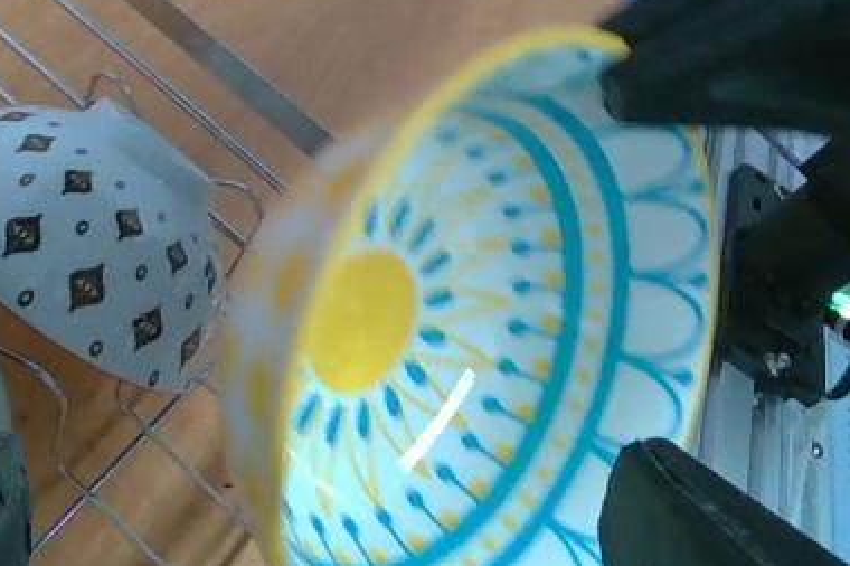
[request] In 3D, how far are the fingertips from the bowl located at [473, 307] (centimetres)?
[reply] 10.2 centimetres.
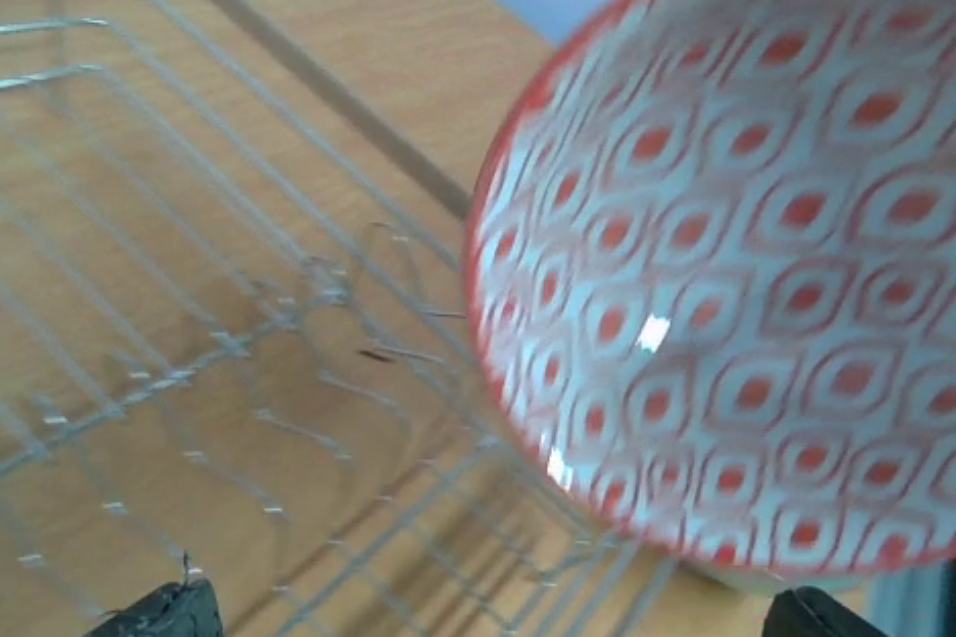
[request] In 3D, how far are the fingertips from the red patterned bowl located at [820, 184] (centimetres)?
[reply] 12.2 centimetres.
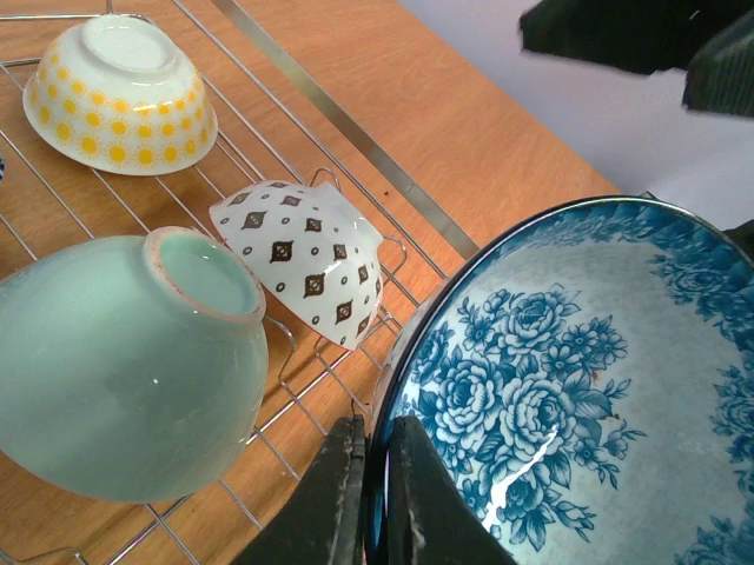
[request] In 3D, how far are the fingertips from the mint green bowl located at [134, 341] (centimetres)?
[reply] 10.0 centimetres.
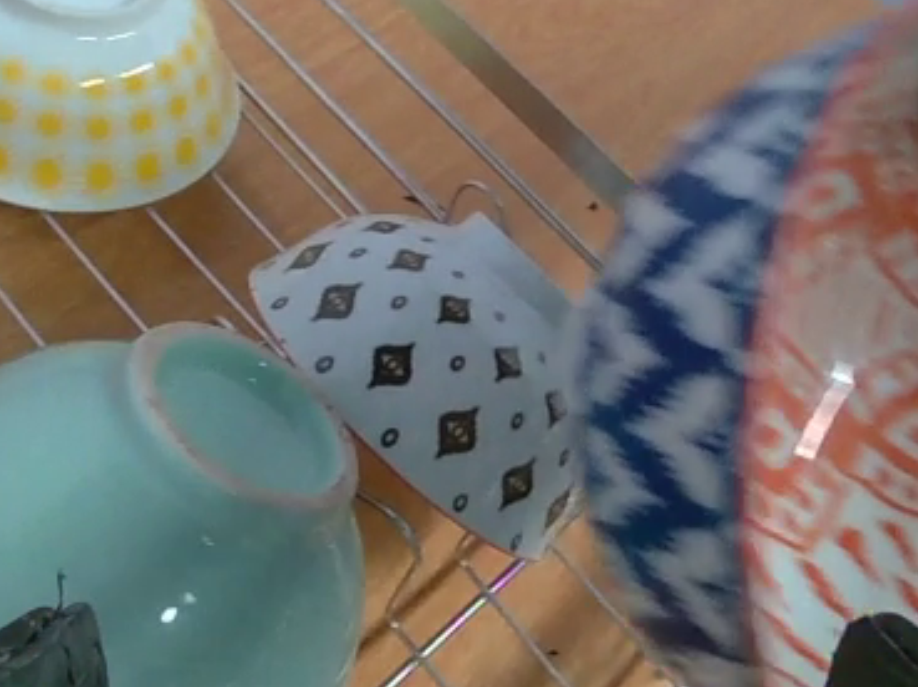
[request] In 3D, how far are the fingertips from the bowl located at [58, 78] (centimetres)?
[reply] 27.0 centimetres.
